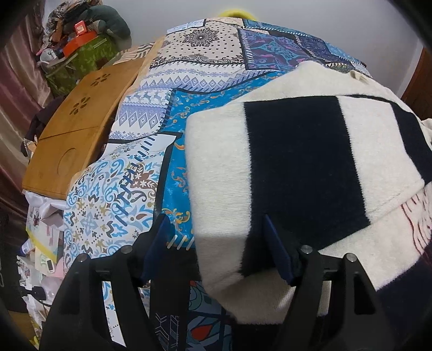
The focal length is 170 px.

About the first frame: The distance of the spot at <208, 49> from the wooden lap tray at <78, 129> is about 0.37 metres.
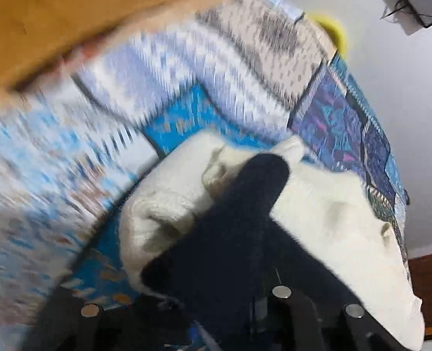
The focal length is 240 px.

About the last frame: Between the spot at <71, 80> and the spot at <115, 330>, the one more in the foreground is the spot at <115, 330>.
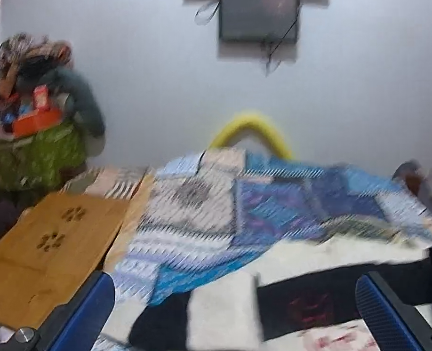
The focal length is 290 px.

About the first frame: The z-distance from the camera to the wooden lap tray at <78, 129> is 0.28 metres.
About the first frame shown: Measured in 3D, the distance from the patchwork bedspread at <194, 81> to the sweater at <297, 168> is 0.26 metres.
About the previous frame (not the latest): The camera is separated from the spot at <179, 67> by 0.25 metres.
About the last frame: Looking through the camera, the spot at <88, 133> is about 1.62 metres away.
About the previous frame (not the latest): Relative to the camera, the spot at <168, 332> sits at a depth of 0.07 metres.
